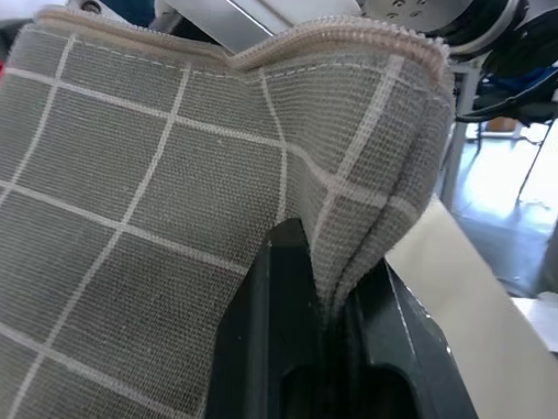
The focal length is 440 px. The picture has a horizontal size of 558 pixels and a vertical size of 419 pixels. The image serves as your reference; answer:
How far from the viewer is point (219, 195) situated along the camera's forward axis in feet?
0.357

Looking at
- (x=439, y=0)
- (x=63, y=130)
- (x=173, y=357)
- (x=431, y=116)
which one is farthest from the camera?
(x=439, y=0)

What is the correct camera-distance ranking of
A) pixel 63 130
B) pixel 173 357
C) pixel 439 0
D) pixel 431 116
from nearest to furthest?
pixel 431 116 < pixel 173 357 < pixel 63 130 < pixel 439 0

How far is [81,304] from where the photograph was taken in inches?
4.26

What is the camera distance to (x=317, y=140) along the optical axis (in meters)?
0.081

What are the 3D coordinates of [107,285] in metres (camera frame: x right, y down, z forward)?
(-0.043, 0.019, 0.109)

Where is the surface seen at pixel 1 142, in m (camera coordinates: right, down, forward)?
(-0.091, -0.022, 0.140)

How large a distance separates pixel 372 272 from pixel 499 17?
0.238 m

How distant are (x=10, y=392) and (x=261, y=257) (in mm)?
83

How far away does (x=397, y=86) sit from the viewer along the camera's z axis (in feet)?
0.225

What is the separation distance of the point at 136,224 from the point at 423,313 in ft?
0.255

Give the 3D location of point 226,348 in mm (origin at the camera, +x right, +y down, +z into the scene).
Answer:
(-7, 20, 61)

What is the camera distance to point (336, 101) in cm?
7.7

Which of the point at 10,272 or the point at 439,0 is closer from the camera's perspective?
the point at 10,272

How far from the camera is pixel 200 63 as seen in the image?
118 millimetres

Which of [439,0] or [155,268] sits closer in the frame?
[155,268]

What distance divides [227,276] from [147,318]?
0.071 ft

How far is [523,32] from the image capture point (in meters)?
0.257

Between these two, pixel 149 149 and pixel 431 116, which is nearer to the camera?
pixel 431 116

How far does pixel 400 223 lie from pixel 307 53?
4.1 cm

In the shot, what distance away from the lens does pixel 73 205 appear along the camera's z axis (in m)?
0.121

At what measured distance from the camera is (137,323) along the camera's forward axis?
0.334 ft

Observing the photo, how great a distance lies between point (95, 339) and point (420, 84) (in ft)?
0.299
